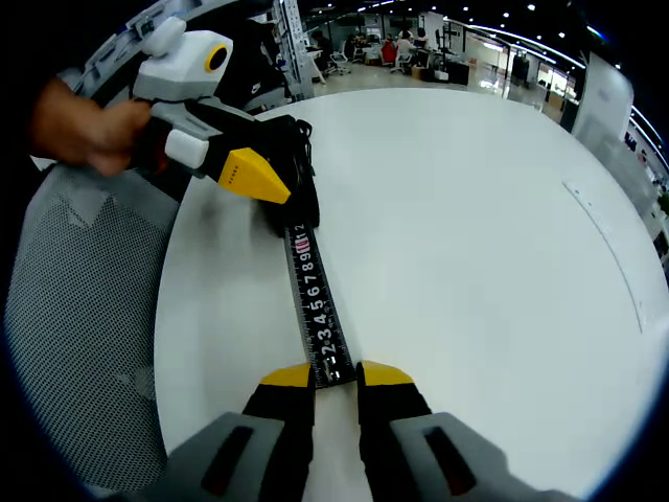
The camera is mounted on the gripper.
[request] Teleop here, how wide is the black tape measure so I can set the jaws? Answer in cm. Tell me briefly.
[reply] The width of the black tape measure is 2.3 centimeters.
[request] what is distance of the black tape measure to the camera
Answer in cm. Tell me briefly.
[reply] Looking through the camera, the black tape measure is about 12.3 centimeters away.
